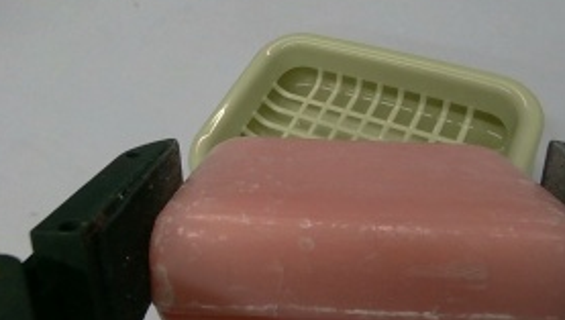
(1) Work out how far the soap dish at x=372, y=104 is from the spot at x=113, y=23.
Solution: I'd say 201 millimeters.
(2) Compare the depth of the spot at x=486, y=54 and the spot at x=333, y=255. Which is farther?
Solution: The spot at x=486, y=54, I'd say.
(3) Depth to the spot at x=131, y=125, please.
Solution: About 246 millimeters from the camera.
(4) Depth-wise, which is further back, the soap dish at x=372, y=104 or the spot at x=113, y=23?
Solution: The spot at x=113, y=23 is more distant.
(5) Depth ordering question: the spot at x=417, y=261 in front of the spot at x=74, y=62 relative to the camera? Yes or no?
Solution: Yes
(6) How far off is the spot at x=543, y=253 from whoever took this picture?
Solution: About 66 millimeters.
